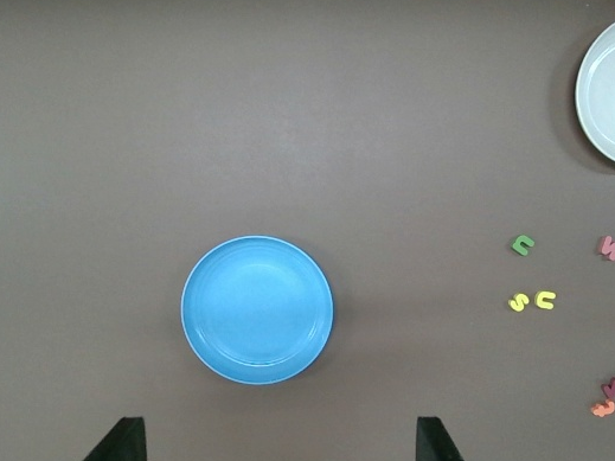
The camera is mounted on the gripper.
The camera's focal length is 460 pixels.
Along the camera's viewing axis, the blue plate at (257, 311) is 24 in out.
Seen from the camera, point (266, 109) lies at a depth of 24 in.
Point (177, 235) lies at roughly 24 in from the camera.
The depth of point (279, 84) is 24 in.
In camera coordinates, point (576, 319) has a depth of 24 in.
